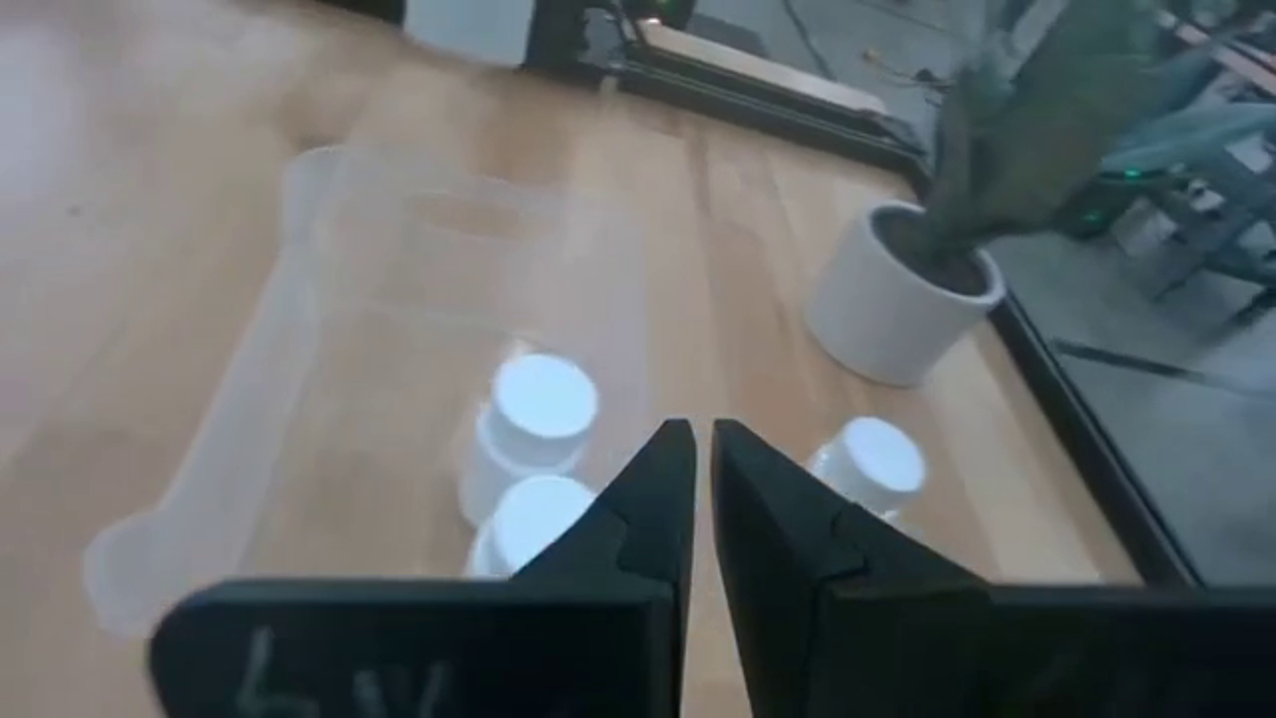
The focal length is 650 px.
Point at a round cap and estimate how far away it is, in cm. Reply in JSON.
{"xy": [547, 501], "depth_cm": 19.0}
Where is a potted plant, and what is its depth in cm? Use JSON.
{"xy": [1065, 122], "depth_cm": 26.3}
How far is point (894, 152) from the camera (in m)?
0.622
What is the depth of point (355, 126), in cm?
40.7
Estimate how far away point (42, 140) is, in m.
0.317
